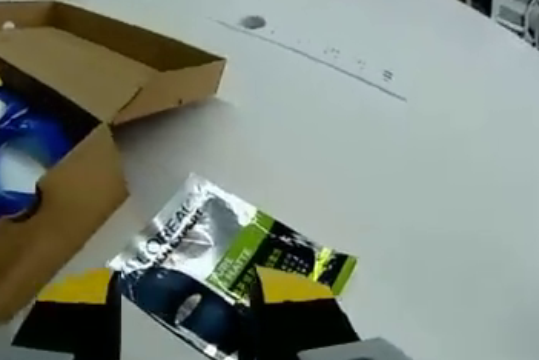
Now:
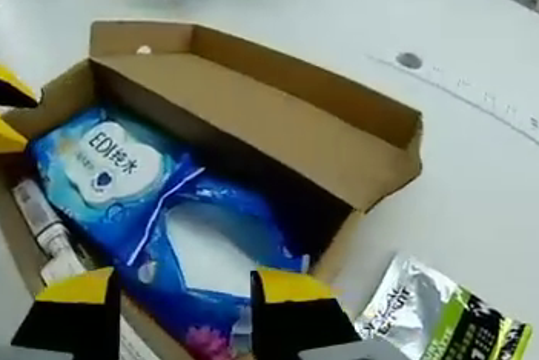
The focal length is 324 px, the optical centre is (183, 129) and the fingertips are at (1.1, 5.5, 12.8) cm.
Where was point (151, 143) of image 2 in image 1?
out of view
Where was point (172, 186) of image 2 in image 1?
[1, 122]
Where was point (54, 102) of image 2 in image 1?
out of view
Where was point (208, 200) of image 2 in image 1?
[25, 131]
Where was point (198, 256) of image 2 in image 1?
[12, 169]
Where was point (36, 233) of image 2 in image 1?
out of view
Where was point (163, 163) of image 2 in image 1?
[4, 109]
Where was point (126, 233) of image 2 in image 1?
out of view
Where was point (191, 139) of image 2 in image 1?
[20, 88]
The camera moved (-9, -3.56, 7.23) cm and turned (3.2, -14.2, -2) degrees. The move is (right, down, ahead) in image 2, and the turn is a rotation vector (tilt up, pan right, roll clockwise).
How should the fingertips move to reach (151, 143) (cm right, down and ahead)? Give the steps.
Match in image 1: out of view, so can't triangulate
Estimated depth ~ 28.4 cm
Right of the camera = (x - centre x) * depth / focal length = (151 - 183) * 28.4 / 324 = -2.8 cm
Down from the camera = (y - centre y) * depth / focal length = (143 - 129) * 28.4 / 324 = 1.2 cm
From the fingertips = (right, down, depth) - fingertips = (-2.8, 1.2, 28.4) - (1.1, 5.5, 12.8) = (-3.9, -4.3, 15.6) cm
Is that point where the fingertips would close? no
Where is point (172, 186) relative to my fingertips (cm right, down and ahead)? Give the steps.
Match in image 1: (1, 122)
Lens distortion: too large to triangulate
Estimated depth ~ 23.0 cm
Right of the camera = (x - centre x) * depth / focal length = (172 - 183) * 23.0 / 324 = -0.8 cm
Down from the camera = (y - centre y) * depth / focal length = (186 - 129) * 23.0 / 324 = 4.0 cm
From the fingertips = (right, down, depth) - fingertips = (-0.8, 4.0, 23.0) - (1.1, 5.5, 12.8) = (-1.9, -1.5, 10.2) cm
Is that point where the fingertips would close? no
